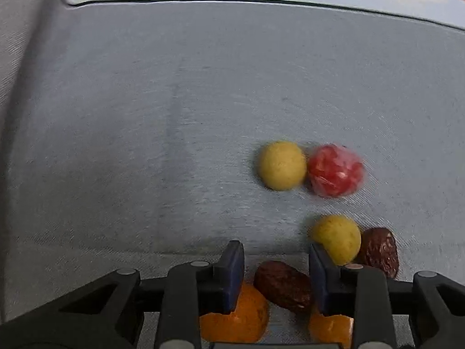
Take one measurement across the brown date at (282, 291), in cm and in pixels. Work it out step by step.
Physical size ≈ 2.0 cm
Edges: (276, 305), (294, 268)
Size in the image = √((294 − 276)² + (305 − 268)²) = 41 px
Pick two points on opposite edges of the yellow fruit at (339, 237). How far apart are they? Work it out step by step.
Physical size ≈ 2.8 cm
Edges: (321, 217), (356, 255)
Size in the image = √((356 − 321)² + (255 − 217)²) = 52 px
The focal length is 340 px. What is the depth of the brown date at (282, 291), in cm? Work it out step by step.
Distance = focal length × physical size ÷ size in the image = 340 × 2.0 ÷ 41 = 16.6 cm
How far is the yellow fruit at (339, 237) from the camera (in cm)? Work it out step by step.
Distance = focal length × physical size ÷ size in the image = 340 × 2.8 ÷ 52 = 18.3 cm
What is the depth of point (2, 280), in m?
0.148
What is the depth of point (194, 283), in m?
0.091
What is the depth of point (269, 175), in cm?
18.4
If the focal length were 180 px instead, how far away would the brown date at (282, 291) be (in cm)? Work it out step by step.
Distance = focal length × physical size ÷ size in the image = 180 × 2.0 ÷ 41 = 8.8 cm
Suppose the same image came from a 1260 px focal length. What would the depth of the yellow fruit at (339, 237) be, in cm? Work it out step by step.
Distance = focal length × physical size ÷ size in the image = 1260 × 2.8 ÷ 52 = 67.8 cm
